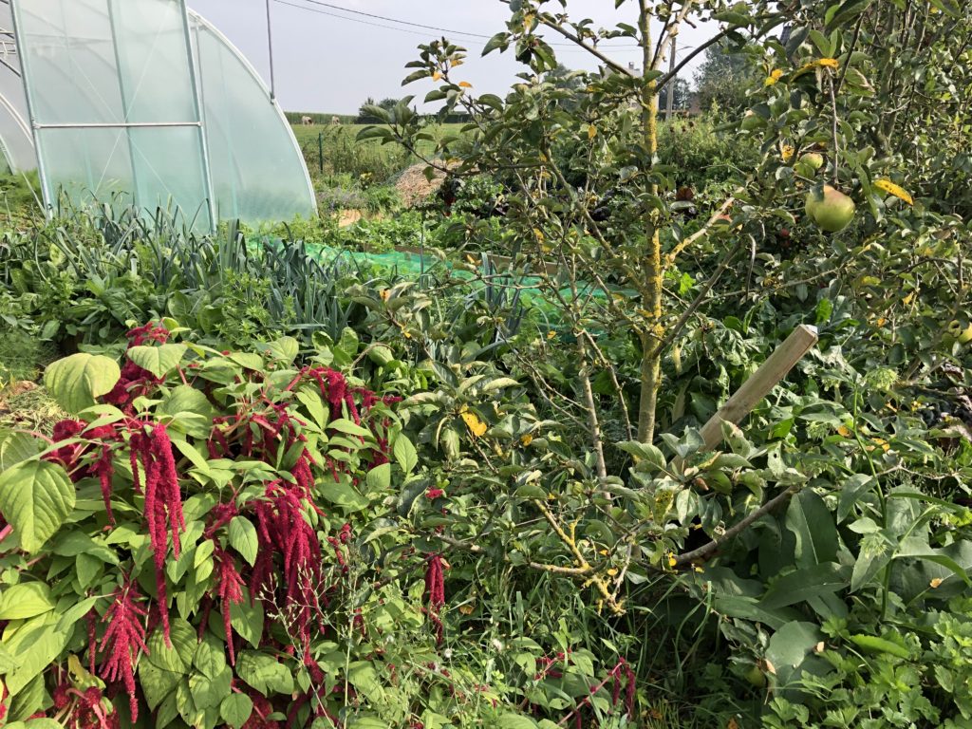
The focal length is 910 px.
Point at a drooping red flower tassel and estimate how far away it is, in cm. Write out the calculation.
Position in the image: (160, 505)
Edges: (155, 426), (170, 644)
Span in pixels = sqrt((170 - 155)^2 + (644 - 426)^2) = 219 px
Real span ≈ 40.4 cm
Depth = focal length * real span / span in pixels = 910 * 40.4 / 219 = 167.9 cm
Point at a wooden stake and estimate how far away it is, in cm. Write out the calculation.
Position in the image: (760, 383)
Edges: (703, 449), (815, 327)
Span in pixels = sqrt((815 - 703)^2 + (449 - 327)^2) = 166 px
Real span ≈ 37.4 cm
Depth = focal length * real span / span in pixels = 910 * 37.4 / 166 = 205.0 cm
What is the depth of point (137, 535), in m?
1.76
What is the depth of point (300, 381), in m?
2.01
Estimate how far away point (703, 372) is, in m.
2.63
